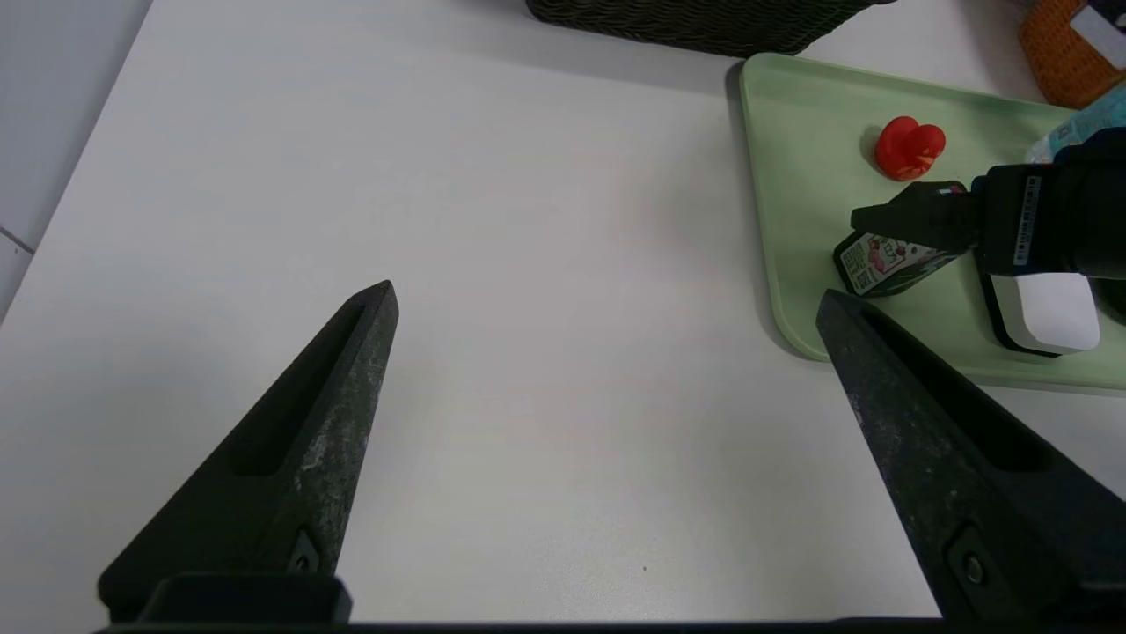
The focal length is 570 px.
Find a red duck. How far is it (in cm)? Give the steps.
Position in the image: (909, 147)
Opposite edges: (883, 129), (931, 165)
Span in the image = sqrt((931 - 883)^2 + (165 - 129)^2) = 60 px
Actual span: about 4.5 cm
Depth = focal length * actual span / span in the image = 570 * 4.5 / 60 = 42.8 cm
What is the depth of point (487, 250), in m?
0.351
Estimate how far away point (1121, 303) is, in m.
0.423
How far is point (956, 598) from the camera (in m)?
0.081
